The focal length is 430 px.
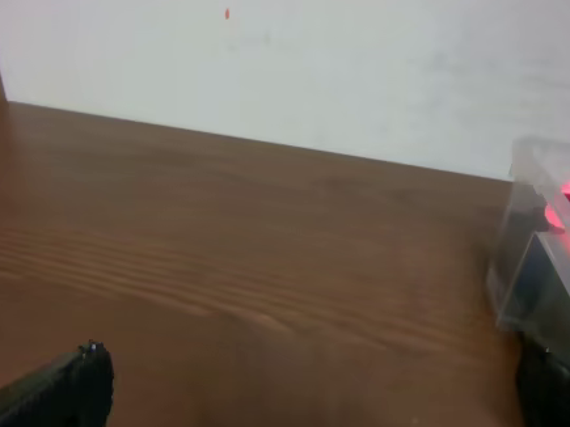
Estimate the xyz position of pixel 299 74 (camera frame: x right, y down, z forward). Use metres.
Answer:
(0.020, -0.189, 0.576)

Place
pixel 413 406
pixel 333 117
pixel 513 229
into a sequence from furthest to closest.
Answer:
pixel 333 117
pixel 513 229
pixel 413 406

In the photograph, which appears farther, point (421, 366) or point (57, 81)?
point (57, 81)

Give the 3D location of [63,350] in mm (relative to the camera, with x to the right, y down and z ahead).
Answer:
(-149, 92, 293)

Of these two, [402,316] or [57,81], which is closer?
[402,316]

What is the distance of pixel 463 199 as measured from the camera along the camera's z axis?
1.741 ft

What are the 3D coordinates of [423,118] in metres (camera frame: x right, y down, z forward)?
(0.192, -0.131, 0.578)

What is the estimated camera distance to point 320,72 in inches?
22.46

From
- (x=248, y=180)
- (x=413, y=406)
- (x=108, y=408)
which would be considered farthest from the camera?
(x=248, y=180)

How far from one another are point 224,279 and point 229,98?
332 millimetres

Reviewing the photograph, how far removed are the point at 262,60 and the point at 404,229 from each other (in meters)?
0.300

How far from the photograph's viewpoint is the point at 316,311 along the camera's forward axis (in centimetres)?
34.2

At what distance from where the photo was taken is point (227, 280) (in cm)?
36.4

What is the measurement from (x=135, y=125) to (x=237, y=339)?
17.28 inches

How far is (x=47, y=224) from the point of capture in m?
0.411

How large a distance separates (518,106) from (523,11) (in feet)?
0.388

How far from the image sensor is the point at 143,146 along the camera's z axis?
1.903 feet

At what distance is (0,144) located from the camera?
21.43 inches

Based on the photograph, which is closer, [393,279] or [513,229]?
[513,229]

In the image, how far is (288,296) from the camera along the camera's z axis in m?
0.354

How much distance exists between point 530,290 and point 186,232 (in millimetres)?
299

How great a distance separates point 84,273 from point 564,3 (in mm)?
590

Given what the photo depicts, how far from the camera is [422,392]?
28.4 centimetres
